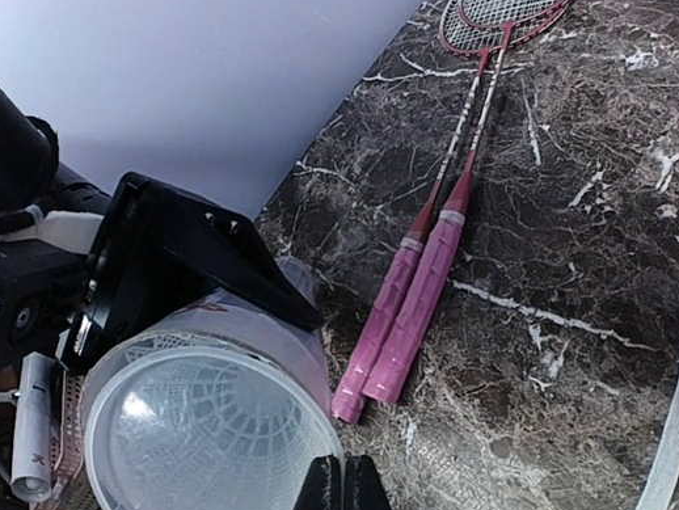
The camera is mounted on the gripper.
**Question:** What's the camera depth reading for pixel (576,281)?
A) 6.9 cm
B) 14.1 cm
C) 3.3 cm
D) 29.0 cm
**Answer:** D)

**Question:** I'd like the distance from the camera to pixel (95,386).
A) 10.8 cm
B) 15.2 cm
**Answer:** A)

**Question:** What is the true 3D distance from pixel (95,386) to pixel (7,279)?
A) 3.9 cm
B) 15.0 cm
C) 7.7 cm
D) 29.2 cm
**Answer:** A)

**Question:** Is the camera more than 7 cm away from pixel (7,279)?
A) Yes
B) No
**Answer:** A)

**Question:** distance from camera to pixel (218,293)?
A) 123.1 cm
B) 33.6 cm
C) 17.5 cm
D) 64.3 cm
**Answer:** C)

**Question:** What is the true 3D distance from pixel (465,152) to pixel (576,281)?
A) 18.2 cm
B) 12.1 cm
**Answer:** A)

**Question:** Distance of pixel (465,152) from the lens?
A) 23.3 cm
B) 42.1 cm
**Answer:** B)

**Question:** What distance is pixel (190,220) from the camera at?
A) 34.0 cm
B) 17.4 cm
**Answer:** B)

